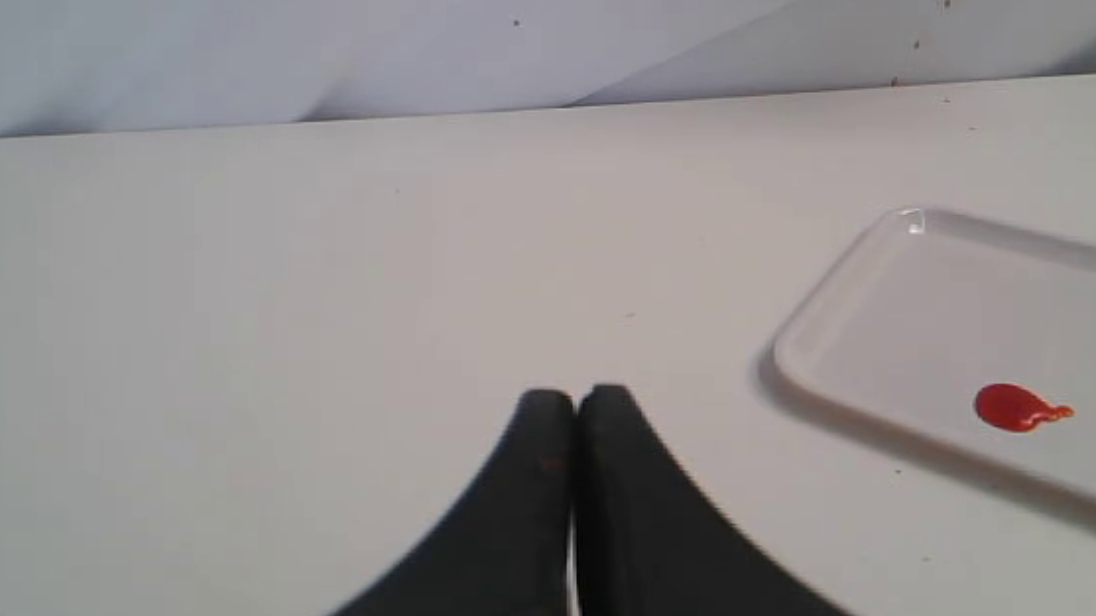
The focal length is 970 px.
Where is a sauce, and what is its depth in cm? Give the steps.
Location: (1018, 406)
Edge pixels: (974, 408), (1071, 408)
Apparent size = 1071 - 974 = 97 px
Physical size ≈ 3.9 cm
Distance = focal length × physical size / apparent size = 970 × 3.9 / 97 = 39.0 cm
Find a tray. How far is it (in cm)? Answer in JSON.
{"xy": [886, 327], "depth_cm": 45.9}
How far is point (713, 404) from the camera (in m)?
0.418
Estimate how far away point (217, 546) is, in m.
0.361
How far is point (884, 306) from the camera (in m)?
0.473
